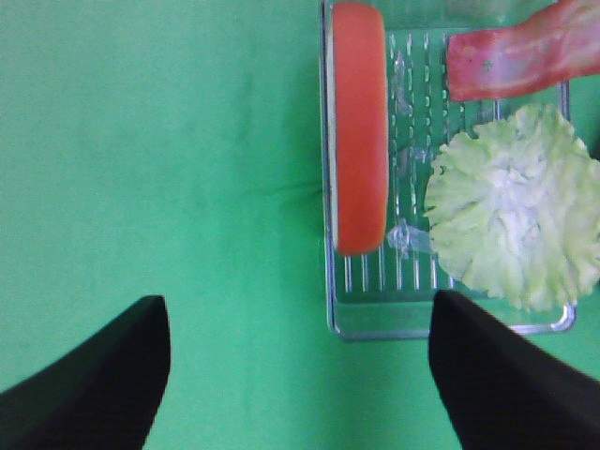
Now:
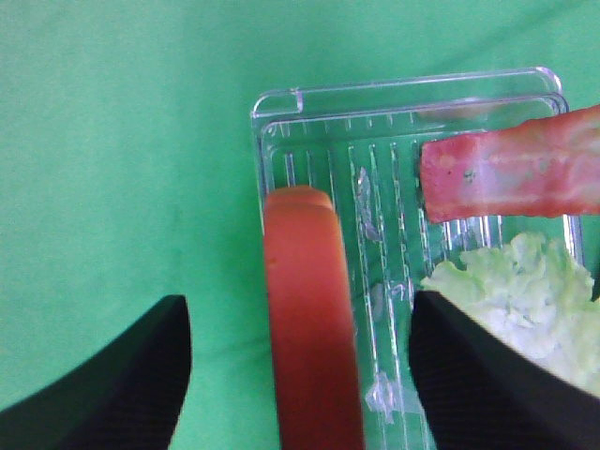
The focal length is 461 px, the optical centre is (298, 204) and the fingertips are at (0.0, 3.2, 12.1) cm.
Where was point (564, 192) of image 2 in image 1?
[558, 63]
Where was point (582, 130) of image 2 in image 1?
[574, 9]
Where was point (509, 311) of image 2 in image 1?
[509, 171]
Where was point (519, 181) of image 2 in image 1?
[526, 65]
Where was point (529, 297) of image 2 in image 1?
[526, 157]
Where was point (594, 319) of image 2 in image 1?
[573, 160]
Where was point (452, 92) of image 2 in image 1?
out of view
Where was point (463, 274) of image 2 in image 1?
[475, 142]
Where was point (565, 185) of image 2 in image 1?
[559, 57]
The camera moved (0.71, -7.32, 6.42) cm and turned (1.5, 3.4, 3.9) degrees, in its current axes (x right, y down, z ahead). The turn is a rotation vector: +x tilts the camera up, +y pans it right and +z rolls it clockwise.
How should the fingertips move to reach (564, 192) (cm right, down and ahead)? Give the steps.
Match in image 1: (558, 63)
Lens distortion: small
With the camera's turn undone = (558, 63) rotated by (-1.5, -3.4, -3.9) degrees = (512, 64)
Parallax in y = 64 - 192 = -128 px
Pixels from centre = 64 - 204 = -140 px
Depth = (focal length * move down - pixels from centre * move ahead) / parallax = (461 * (-7.32) - (-140) * 6.42) / (-128) = (-3374.52 - (-898.8)) / (-128) = -2475.72 / (-128) = 19.3 cm
Right of the camera = (x - centre x) * depth / focal length = (564 - 298) * 19.3 / 461 = 11.1 cm
Down from the camera = (y - centre y) * depth / focal length = (192 - 204) * 19.3 / 461 = -0.5 cm
From the fingertips = (right, down, depth) - fingertips = (11.1, -0.5, 19.3) - (0.0, 3.2, 12.1) = (11.1, -3.7, 7.2) cm
Between the fingers? no
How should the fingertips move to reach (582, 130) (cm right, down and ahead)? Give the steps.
Match in image 1: (574, 9)
Lens distortion: small
With the camera's turn undone = (574, 9) rotated by (-1.5, -3.4, -3.9) degrees = (523, 12)
Parallax in y = 12 - 130 = -118 px
Pixels from centre = 12 - 204 = -192 px
Depth = (focal length * move down - pixels from centre * move ahead) / parallax = (461 * (-7.32) - (-192) * 6.42) / (-118) = (-3374.52 - (-1232.64)) / (-118) = -2141.88 / (-118) = 18.2 cm
Right of the camera: about 11.1 cm
Down from the camera: about -2.9 cm
From the fingertips = (right, down, depth) - fingertips = (11.1, -2.9, 18.2) - (0.0, 3.2, 12.1) = (11.1, -6.1, 6.1) cm
Between the fingers? no
